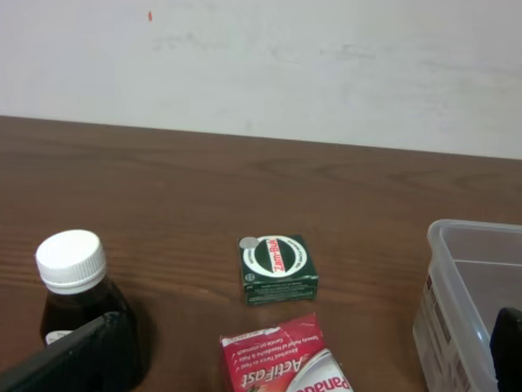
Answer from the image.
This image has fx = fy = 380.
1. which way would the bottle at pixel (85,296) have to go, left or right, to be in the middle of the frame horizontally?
right
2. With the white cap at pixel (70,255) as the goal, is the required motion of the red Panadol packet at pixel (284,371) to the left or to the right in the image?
left
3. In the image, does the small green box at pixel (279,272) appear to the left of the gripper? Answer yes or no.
yes
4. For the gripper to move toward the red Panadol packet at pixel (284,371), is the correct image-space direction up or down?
down
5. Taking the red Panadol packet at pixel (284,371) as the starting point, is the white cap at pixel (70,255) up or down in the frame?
up
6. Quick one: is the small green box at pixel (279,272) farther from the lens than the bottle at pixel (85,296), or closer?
farther
